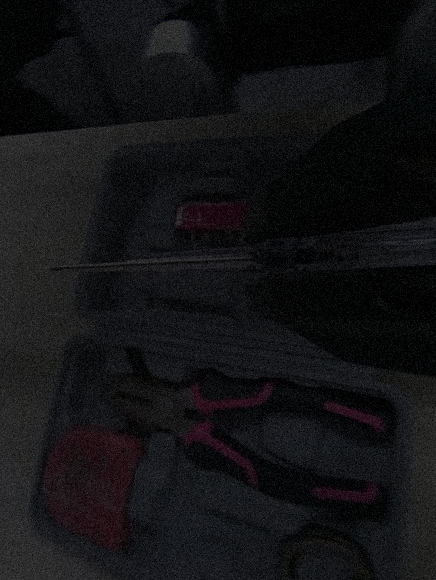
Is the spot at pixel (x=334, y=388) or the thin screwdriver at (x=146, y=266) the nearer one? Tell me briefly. The thin screwdriver at (x=146, y=266) is nearer the lens.
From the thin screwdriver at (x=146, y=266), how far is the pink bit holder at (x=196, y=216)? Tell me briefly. Straight line: 112 mm.
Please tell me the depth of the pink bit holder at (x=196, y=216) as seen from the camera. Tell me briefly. I'd say 224 mm.
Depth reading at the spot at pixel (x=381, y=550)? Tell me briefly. I'd say 158 mm.
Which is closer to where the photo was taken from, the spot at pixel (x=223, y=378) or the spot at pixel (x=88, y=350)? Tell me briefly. the spot at pixel (x=223, y=378)
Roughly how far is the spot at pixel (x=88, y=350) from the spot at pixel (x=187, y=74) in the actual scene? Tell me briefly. Around 281 mm, point to point.
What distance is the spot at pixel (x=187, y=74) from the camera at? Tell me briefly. Roughly 369 mm.
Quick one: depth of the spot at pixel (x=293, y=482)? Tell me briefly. Around 175 mm.
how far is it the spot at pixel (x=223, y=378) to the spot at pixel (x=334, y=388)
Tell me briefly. My estimate is 55 mm.
